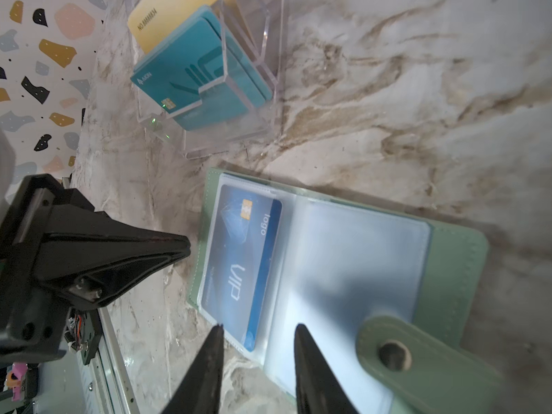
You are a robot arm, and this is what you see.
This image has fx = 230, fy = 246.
range the tan-gold card at (154, 25) to the dark blue credit card at (240, 265) (inches): 6
pixel (173, 350) or the tan-gold card at (154, 25) farther away: pixel (173, 350)
camera range to the dark blue credit card at (240, 265) (inches): 6
depth to pixel (3, 100) (inches): 16
